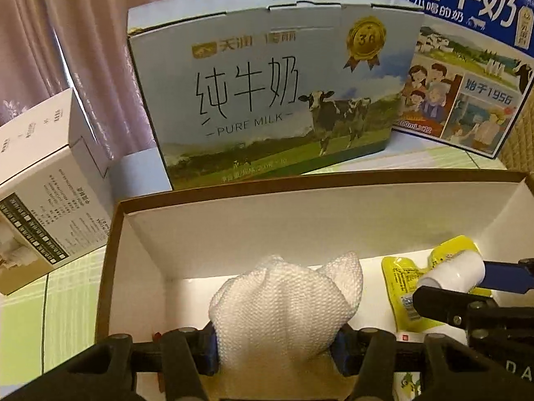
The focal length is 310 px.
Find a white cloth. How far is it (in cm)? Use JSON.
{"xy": [277, 317], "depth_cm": 11.3}
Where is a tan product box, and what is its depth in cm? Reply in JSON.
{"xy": [35, 195], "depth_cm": 20.0}
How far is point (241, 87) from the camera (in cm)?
22.8
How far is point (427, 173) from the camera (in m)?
0.20
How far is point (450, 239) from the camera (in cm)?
28.2
